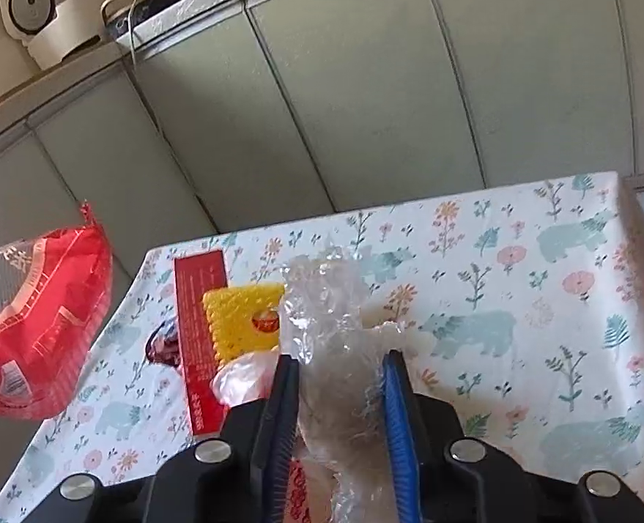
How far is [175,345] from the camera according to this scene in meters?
0.323

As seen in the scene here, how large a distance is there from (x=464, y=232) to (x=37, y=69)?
5.142 ft

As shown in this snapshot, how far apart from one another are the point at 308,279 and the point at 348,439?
0.155 ft

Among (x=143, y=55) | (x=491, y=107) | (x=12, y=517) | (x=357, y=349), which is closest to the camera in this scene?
(x=357, y=349)

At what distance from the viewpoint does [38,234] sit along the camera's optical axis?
2.529 ft

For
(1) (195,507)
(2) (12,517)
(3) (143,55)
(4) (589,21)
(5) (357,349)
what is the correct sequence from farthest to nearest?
(3) (143,55), (4) (589,21), (2) (12,517), (5) (357,349), (1) (195,507)

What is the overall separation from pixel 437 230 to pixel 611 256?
14.8cm

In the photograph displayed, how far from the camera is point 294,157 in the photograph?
1.115 metres

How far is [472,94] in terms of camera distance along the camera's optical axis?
0.905 metres

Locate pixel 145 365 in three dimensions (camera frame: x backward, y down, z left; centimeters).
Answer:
(-38.9, 9.6, 16.4)

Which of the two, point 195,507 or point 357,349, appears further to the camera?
point 357,349

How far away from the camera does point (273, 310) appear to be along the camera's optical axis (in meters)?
0.274

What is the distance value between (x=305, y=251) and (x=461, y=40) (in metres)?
0.682

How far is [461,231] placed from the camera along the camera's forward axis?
358mm

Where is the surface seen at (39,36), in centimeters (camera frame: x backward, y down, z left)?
(-112.3, -72.2, 92.8)

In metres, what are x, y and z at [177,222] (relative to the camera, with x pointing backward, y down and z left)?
(-1.181, -0.105, 0.392)

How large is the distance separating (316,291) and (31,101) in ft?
3.053

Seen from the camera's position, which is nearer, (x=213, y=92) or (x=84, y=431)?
(x=84, y=431)

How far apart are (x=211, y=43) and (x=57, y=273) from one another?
0.937 meters

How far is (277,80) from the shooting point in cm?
98.9

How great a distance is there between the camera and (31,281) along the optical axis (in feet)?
0.587

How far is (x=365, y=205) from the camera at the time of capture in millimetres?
1163

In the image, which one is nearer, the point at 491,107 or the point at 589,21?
the point at 589,21
